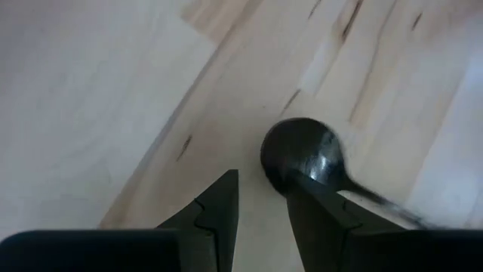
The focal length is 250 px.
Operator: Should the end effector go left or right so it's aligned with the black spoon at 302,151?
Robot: right
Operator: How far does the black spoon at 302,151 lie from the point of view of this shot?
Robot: 4.4 inches
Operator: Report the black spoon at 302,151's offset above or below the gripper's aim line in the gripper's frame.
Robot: up: 0.5 inches
